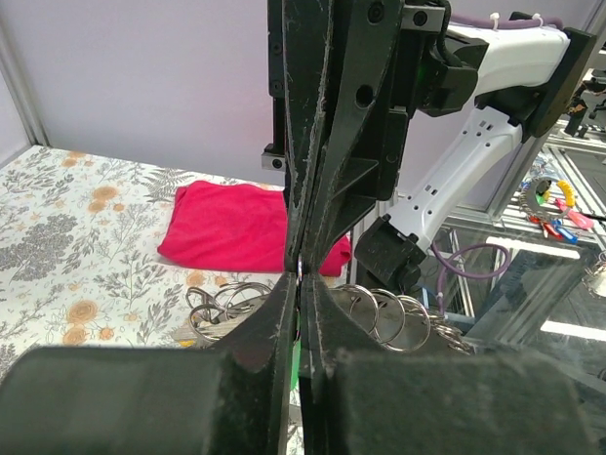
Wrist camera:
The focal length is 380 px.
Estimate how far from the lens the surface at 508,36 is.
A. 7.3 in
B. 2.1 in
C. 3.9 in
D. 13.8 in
D.
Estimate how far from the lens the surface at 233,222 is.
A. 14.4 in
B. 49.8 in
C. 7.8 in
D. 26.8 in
D.
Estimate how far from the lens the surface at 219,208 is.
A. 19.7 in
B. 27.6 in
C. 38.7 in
B.
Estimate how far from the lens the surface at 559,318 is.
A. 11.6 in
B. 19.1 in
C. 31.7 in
C.
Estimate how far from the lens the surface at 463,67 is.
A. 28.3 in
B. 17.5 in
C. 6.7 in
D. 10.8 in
D.
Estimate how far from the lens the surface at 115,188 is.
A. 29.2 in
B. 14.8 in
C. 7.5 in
A.
